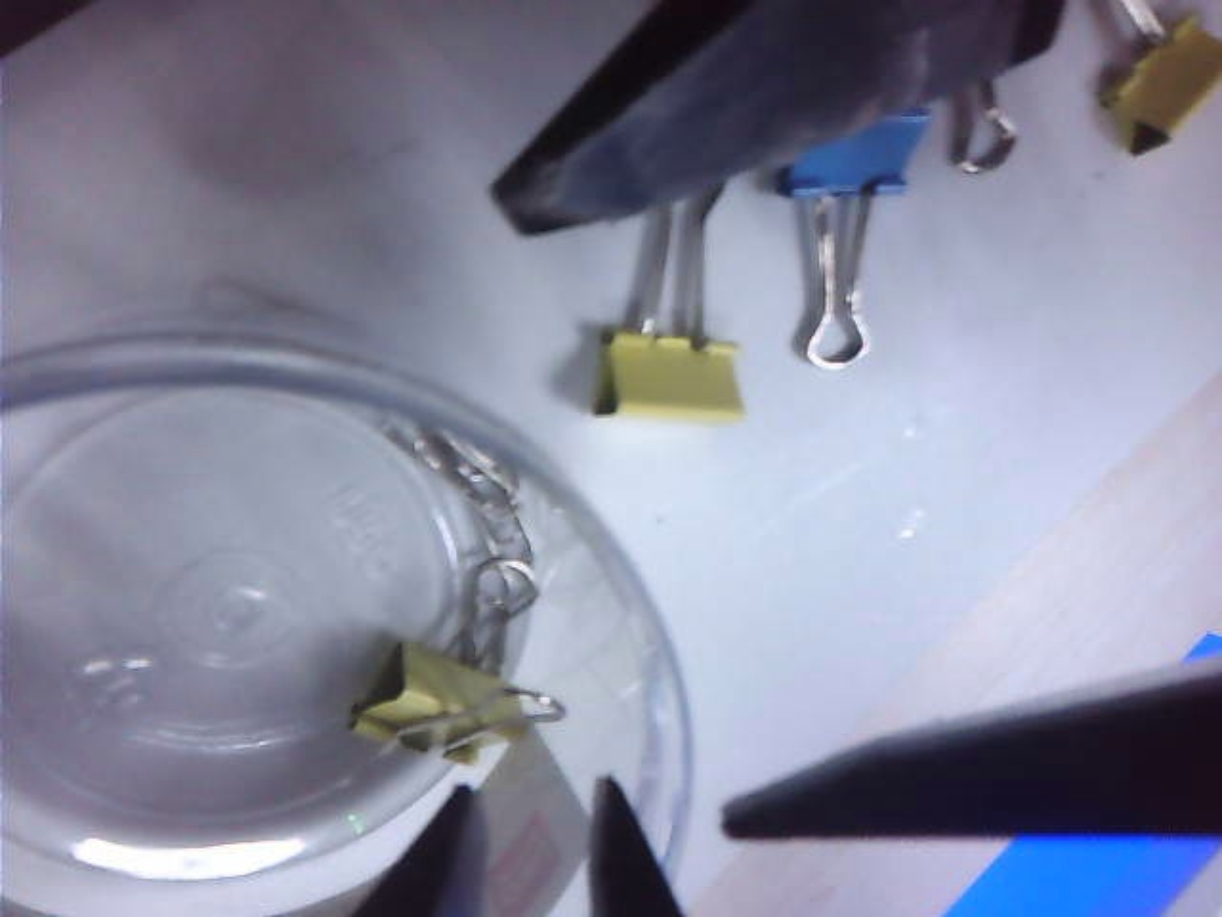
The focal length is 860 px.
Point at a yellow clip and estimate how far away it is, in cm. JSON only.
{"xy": [430, 702], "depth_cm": 14.2}
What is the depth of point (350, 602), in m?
0.147
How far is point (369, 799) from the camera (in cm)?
15.6
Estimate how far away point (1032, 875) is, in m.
0.326
